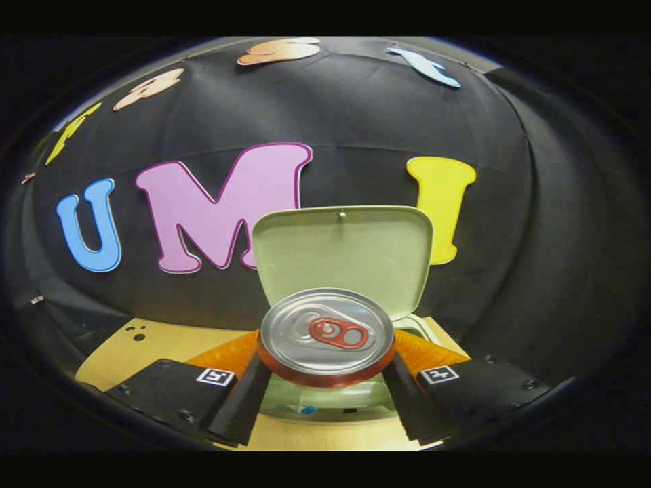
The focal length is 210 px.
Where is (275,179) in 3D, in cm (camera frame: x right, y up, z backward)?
(-8.7, 13.0, -34.1)

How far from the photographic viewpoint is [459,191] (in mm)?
364

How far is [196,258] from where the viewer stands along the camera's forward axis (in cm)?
38.5

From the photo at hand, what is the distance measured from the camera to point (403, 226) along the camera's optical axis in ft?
0.667

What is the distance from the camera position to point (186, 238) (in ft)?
1.190

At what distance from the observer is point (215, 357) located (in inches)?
3.24

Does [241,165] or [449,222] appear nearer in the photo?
[241,165]

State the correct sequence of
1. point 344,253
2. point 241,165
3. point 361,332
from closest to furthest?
point 361,332
point 344,253
point 241,165

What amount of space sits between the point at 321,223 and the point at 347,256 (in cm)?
4.9

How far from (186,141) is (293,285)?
0.393 meters

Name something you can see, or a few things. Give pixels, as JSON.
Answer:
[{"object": "pale green plastic bin", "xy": [331, 397]}]

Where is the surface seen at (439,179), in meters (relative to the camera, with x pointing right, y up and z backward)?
(0.234, 0.158, -0.354)

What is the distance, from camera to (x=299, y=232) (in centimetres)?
20.3

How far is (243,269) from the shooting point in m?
0.408

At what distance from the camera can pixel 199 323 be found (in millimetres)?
488

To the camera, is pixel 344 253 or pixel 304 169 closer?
pixel 344 253

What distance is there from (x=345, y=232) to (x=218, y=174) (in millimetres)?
283

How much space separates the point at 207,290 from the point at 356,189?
422 mm
